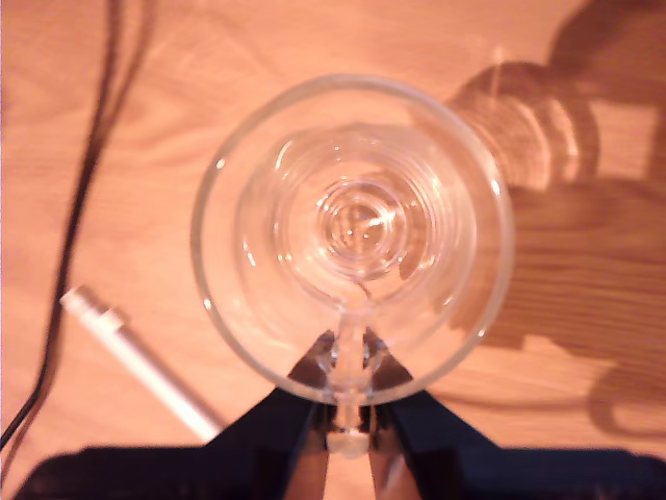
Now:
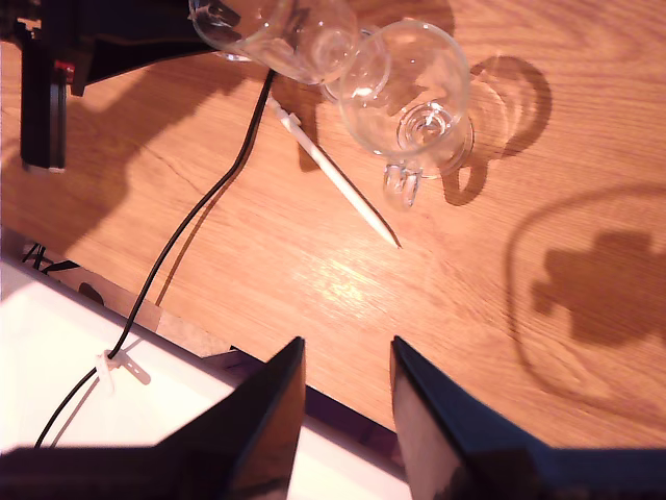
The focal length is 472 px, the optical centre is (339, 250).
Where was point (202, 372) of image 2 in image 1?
out of view
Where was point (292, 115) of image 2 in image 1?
[109, 313]
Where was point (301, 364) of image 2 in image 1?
on the gripper
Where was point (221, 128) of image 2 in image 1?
[11, 330]
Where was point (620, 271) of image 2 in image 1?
out of view
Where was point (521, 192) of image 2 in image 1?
hidden
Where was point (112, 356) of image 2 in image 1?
out of view
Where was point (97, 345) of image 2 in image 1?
out of view
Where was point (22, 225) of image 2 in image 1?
out of view
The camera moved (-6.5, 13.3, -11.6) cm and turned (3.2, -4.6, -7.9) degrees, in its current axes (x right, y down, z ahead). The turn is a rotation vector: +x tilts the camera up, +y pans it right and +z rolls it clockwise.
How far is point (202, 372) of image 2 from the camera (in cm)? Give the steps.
Same point in image 1: out of view, so can't triangulate
Depth ≈ 39.4 cm
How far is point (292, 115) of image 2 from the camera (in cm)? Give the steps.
Same point in image 1: (109, 313)
Lens distortion: small
Corrected for the turn = (109, 313) rotated by (-3.2, 4.6, 7.9) degrees = (145, 308)
Disparity in y = 308 - 115 = 193 px
Pixels from centre = 308 - 250 = 58 px
Depth = (focal length * move down - pixels from centre * move ahead) / disparity = (472 * 13.3 - 58 * (-11.6)) / 193 = (6277.6 - (-672.8)) / 193 = 6950.4 / 193 = 36.0 cm
